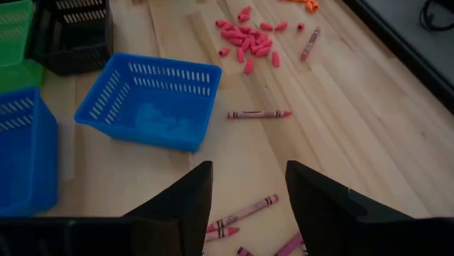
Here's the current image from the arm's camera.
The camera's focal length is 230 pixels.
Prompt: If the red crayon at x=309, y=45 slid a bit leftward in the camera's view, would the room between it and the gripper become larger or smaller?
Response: smaller

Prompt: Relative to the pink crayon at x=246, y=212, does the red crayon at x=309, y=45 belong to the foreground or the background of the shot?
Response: the background

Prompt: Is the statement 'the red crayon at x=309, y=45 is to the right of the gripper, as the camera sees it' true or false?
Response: true

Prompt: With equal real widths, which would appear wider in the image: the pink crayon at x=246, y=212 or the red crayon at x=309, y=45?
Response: the pink crayon

